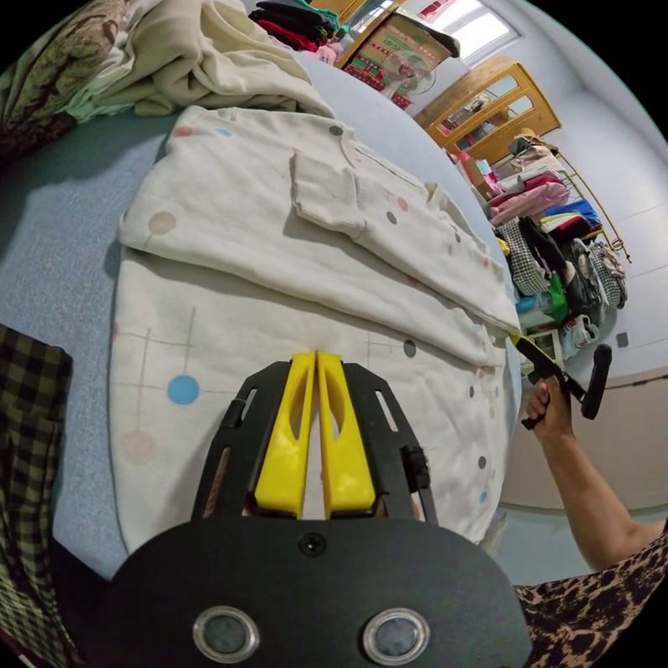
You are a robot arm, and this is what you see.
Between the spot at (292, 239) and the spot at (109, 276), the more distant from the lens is the spot at (292, 239).
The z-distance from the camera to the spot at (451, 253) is 361 mm.
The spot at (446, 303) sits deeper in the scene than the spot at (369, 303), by 88 mm.
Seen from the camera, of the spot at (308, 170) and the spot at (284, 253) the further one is the spot at (308, 170).
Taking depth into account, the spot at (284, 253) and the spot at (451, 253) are 302 mm apart.
